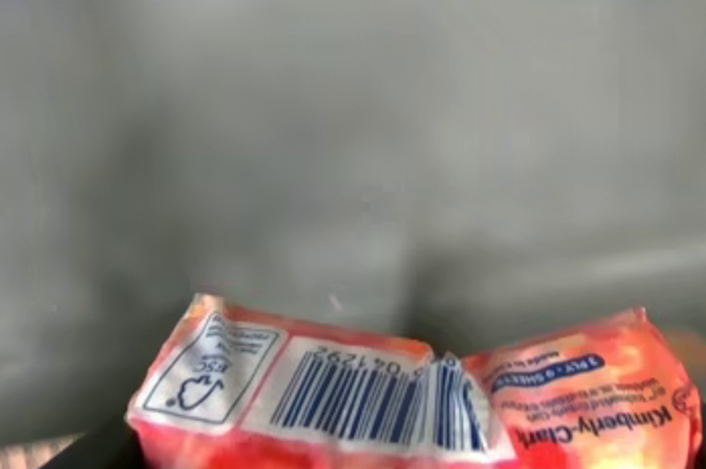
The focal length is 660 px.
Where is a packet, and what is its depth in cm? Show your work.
Pixel: (310, 423)
Edge pixels: (130, 407), (698, 422)
Size in pixels = sqrt((698 - 130)**2 + (422 - 407)**2) = 568 px
Real size ~ 6.2 cm
Distance from the camera = focal length * real size / size in pixels = 660 * 6.2 / 568 = 7.2 cm
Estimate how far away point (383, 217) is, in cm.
16.3
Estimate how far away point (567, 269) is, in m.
0.176
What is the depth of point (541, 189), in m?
0.167
